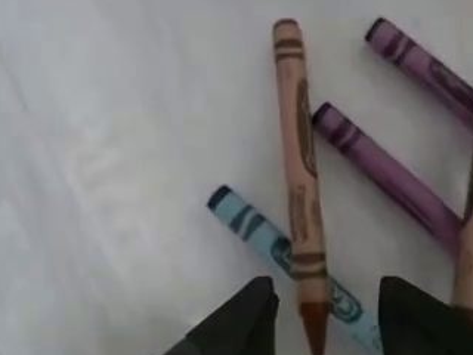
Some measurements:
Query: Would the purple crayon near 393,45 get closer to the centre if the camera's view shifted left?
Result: No
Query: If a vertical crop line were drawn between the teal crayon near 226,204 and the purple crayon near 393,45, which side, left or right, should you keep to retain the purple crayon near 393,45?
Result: Right
